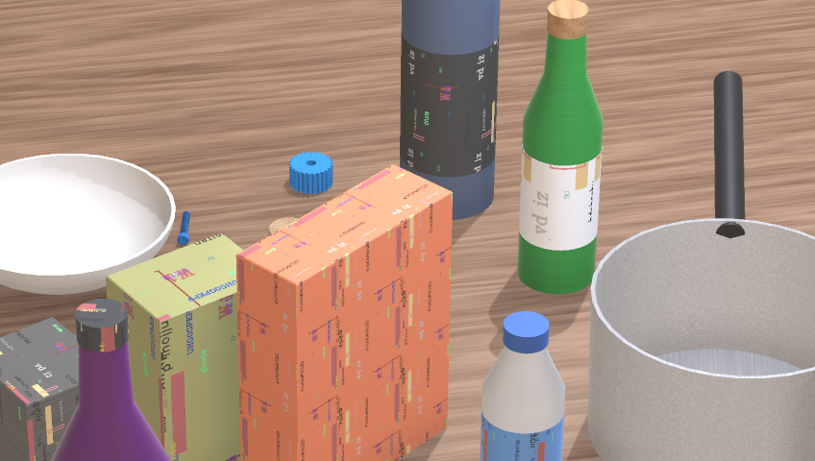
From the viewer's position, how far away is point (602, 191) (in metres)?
2.38

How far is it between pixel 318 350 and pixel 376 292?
0.195ft

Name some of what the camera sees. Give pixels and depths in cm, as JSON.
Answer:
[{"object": "bolt", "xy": [185, 229], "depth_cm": 231.5}, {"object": "bowl", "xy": [78, 221], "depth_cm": 232.6}]

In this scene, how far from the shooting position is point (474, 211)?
7.702 ft

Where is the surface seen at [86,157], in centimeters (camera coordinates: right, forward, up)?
(-25.4, 233.4, 5.8)

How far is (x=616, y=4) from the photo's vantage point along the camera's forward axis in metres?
2.65

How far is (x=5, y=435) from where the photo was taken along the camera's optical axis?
6.025 feet

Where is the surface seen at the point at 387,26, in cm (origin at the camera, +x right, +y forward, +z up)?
(-1.7, 261.3, 18.1)

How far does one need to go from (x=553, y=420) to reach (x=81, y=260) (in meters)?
0.50

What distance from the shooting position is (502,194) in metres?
2.38

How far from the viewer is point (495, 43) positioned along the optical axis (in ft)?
7.49

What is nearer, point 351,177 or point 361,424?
point 361,424

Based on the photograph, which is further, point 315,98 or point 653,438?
point 315,98

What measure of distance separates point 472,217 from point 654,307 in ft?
0.79

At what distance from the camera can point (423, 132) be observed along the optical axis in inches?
90.81

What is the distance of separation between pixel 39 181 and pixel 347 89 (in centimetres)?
31.2

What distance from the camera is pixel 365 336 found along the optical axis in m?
1.99

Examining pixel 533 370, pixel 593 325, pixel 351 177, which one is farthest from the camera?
pixel 351 177
